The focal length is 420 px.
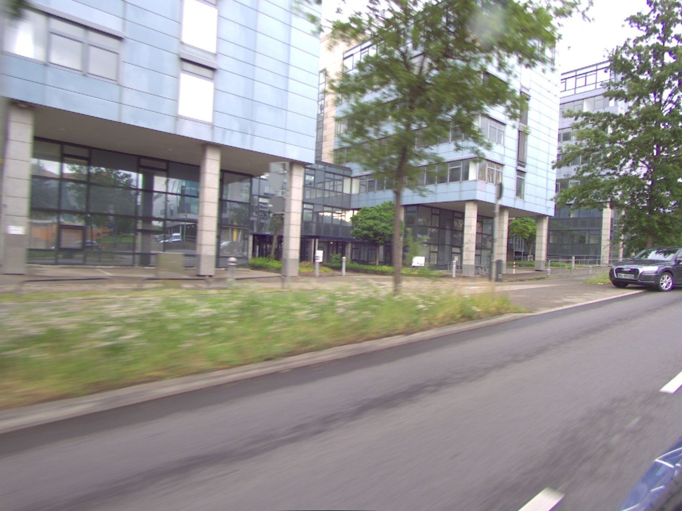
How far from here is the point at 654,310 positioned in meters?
10.7

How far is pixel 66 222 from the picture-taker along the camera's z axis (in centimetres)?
2152

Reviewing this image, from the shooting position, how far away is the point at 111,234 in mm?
22632

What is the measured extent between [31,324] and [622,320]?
10.3 metres

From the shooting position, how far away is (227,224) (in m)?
26.8

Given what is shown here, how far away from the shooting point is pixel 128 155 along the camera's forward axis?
908 inches

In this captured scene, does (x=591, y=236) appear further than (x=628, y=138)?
Yes

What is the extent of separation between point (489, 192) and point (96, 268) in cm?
2854

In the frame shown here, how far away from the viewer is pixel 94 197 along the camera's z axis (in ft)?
72.5

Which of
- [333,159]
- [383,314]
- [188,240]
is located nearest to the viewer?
[383,314]

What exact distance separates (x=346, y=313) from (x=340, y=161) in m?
3.59

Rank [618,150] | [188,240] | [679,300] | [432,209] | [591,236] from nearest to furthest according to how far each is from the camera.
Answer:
[679,300]
[618,150]
[188,240]
[432,209]
[591,236]

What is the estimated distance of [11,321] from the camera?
15.6 ft

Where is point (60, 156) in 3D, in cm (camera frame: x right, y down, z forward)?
(-1425, -483, 2104)

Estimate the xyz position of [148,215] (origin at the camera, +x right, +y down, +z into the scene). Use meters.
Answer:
(-11.01, -2.21, 23.86)

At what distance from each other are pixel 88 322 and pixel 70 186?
20.1 m

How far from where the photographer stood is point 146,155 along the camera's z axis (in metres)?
23.5

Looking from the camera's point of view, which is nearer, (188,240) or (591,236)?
(188,240)

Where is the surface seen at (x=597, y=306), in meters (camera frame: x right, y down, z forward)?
(6.69, 1.28, 11.27)

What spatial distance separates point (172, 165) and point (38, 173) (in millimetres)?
6672

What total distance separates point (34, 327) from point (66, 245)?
2021 cm

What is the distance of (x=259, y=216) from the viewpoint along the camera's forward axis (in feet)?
126

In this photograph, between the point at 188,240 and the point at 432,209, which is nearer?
the point at 188,240
